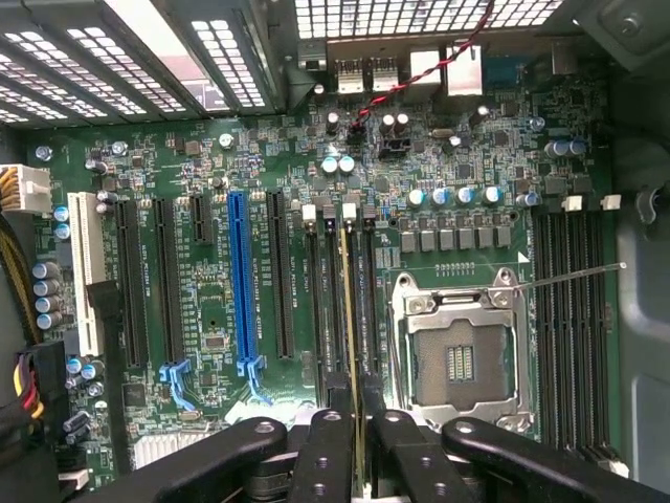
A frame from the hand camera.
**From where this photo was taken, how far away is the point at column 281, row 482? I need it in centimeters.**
9.5cm

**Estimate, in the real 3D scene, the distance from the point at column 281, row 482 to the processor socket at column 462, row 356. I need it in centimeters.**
15.9cm

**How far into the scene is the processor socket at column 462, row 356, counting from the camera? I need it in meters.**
0.230m

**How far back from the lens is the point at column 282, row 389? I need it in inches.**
9.1in

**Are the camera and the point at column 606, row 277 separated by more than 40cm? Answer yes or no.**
no

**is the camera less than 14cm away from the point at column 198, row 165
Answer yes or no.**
no

